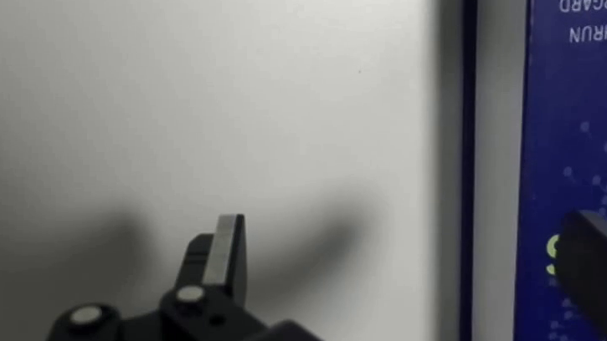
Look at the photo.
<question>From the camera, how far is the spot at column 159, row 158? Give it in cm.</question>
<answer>It's about 19.7 cm away.</answer>
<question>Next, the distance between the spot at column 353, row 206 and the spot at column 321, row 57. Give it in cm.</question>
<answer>I get 5.9 cm.</answer>
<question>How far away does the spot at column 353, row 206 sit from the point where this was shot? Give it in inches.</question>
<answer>Looks like 8.7 in.</answer>
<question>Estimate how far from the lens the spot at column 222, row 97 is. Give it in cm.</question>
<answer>The spot at column 222, row 97 sits about 19.9 cm away.</answer>
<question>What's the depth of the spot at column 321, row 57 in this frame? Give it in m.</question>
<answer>0.205 m, roughly.</answer>
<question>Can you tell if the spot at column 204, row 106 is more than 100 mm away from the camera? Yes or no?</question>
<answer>yes</answer>
